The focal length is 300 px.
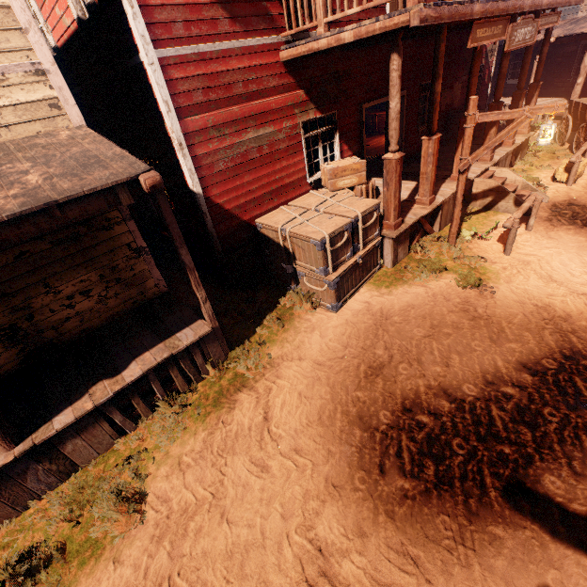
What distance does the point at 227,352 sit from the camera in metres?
5.94

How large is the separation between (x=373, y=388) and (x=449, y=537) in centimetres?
203

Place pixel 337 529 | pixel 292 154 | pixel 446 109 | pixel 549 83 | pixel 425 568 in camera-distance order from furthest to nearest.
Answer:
pixel 549 83, pixel 446 109, pixel 292 154, pixel 337 529, pixel 425 568

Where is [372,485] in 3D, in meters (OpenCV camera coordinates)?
(1.00, 2.46, 3.85)

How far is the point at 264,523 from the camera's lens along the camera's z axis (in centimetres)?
371

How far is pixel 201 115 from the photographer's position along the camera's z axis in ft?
19.7

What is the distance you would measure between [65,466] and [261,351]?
3.47 m

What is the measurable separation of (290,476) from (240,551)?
38.3 inches

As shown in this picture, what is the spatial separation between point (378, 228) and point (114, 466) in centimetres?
674

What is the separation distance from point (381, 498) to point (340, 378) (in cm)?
186

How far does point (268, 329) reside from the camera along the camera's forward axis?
656 centimetres

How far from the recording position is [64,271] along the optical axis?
5.22 m

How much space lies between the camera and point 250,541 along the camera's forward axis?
11.8 ft

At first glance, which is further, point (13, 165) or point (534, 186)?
point (534, 186)

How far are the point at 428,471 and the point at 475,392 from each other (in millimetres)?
1519

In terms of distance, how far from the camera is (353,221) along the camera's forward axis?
6317mm

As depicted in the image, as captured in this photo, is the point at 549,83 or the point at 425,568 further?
the point at 549,83

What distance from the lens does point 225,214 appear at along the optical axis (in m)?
7.10

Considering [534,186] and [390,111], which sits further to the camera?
[534,186]

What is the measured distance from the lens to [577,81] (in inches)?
544

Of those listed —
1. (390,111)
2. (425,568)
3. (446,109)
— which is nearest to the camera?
(425,568)

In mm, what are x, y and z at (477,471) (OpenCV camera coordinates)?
(2309, 2239, 3796)

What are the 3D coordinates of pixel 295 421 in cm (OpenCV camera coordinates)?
(4, 201, 472)
